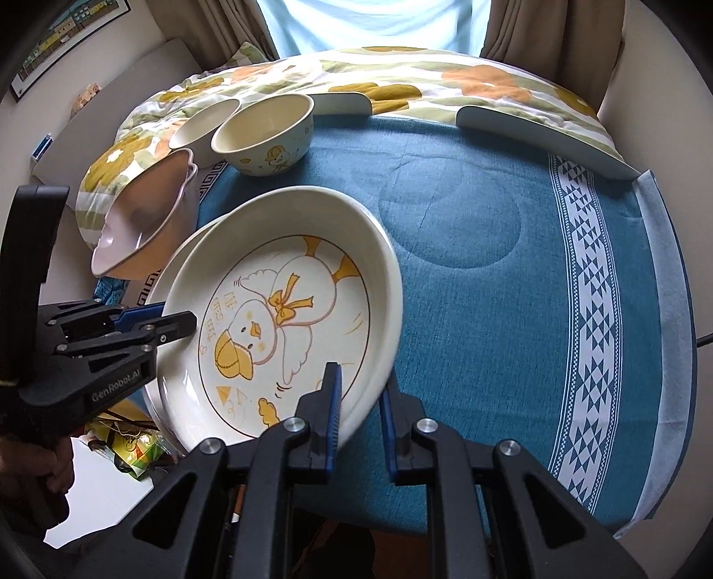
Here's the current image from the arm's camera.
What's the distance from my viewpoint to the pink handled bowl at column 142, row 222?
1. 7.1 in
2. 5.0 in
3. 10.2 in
3
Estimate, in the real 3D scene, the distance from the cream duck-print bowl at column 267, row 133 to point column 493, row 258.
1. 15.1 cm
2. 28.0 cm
2
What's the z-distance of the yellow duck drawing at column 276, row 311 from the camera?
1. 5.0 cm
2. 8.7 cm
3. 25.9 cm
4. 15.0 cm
4
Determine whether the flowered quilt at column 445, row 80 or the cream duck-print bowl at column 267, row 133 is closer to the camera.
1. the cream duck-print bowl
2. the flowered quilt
1
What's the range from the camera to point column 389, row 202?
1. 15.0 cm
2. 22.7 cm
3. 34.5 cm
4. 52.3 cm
2
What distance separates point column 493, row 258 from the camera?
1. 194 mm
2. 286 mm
1
